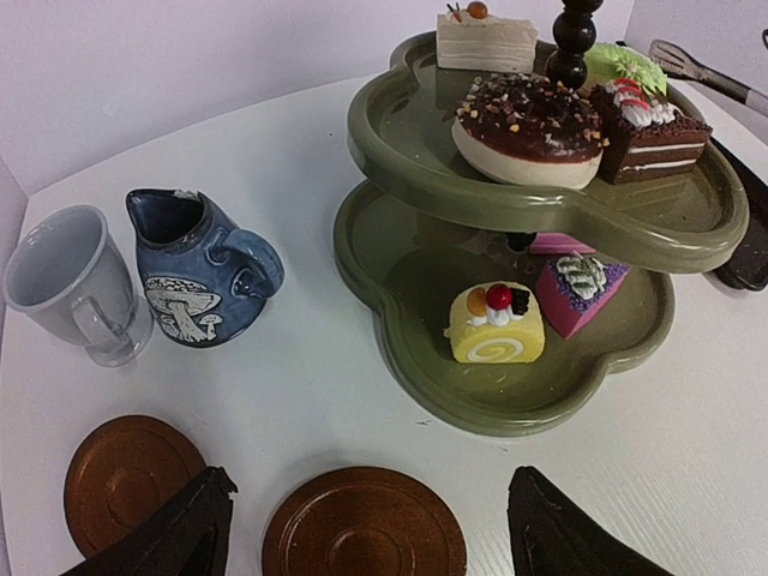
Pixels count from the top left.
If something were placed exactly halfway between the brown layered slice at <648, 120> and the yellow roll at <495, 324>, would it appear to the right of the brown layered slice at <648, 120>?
no
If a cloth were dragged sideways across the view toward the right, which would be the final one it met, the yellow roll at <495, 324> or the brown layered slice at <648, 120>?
the brown layered slice
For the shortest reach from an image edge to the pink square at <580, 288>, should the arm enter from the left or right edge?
right
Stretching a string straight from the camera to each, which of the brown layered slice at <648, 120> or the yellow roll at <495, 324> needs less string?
the brown layered slice
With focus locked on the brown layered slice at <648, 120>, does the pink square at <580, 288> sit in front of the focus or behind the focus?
behind the focus
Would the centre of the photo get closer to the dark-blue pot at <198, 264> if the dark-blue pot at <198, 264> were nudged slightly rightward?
yes
